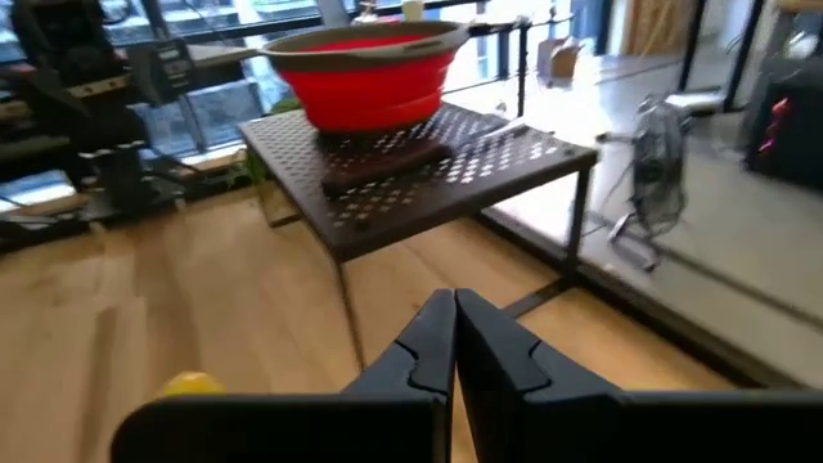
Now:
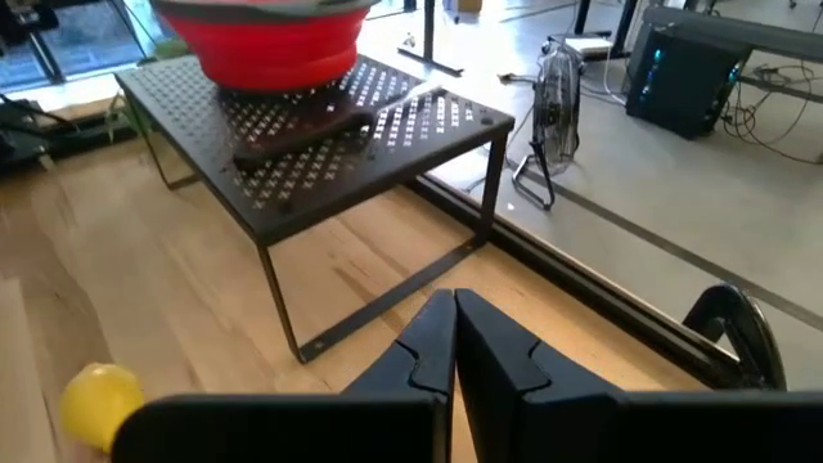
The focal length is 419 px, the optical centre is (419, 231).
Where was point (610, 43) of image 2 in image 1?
[720, 97]
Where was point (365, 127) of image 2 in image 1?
[446, 160]
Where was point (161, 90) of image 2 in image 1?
[270, 136]
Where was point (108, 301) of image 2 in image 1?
[209, 321]
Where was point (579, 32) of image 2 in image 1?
[682, 89]
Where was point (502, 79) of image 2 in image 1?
[597, 139]
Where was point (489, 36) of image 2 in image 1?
[583, 98]
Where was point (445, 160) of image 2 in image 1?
[525, 189]
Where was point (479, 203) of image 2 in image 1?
[563, 244]
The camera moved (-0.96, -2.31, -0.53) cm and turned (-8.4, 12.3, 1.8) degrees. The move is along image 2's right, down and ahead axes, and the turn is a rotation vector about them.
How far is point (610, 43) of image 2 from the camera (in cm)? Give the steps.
In image 1: (720, 97)
Lens distortion: small
Without the rotation = (720, 97) rotated by (8.4, -12.3, -1.8) degrees = (608, 39)
Disparity in y = 39 - 43 = -4 px, too small to triangulate
Estimated depth ~ 308.0 cm
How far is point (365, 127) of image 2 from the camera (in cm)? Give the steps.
In image 1: (446, 160)
Lens distortion: small
Without the rotation = (446, 160) rotated by (8.4, -12.3, -1.8) degrees = (351, 94)
Disparity in y = 94 - 127 = -33 px
Pixels from centre = 94 - 231 = -137 px
Depth = (focal length * move down - pixels from centre * move ahead) / disparity = (419 * (-2.31) - (-137) * (-0.53)) / (-33) = (-967.89 - 72.61) / (-33) = -1040.5 / (-33) = 31.5 cm
